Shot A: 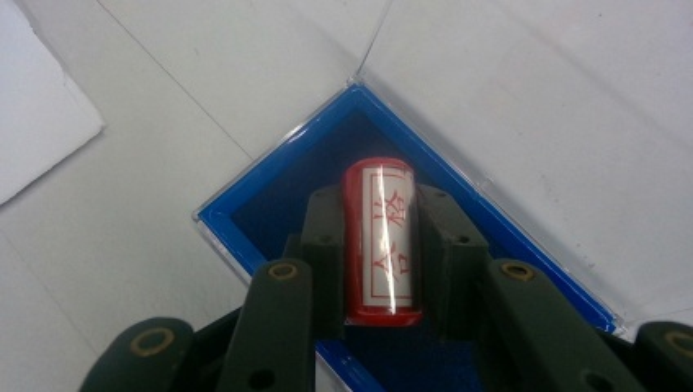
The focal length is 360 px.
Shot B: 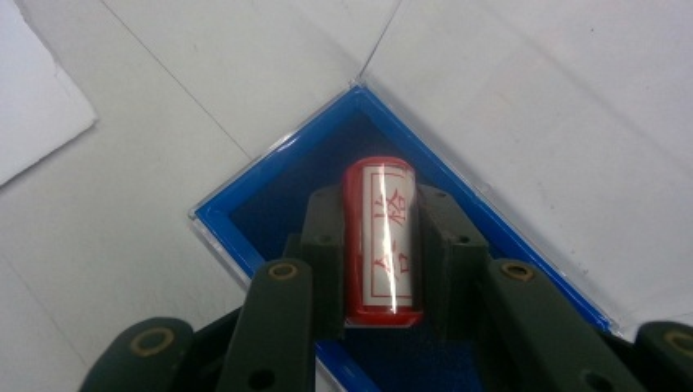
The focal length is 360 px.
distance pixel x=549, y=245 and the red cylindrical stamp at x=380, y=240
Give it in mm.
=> about 103 millimetres
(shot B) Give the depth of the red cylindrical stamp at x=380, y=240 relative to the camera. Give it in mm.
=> about 84 millimetres
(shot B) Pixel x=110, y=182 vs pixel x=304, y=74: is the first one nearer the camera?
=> yes
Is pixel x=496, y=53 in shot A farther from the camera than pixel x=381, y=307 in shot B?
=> yes
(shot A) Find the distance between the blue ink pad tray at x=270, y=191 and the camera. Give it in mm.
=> about 133 millimetres
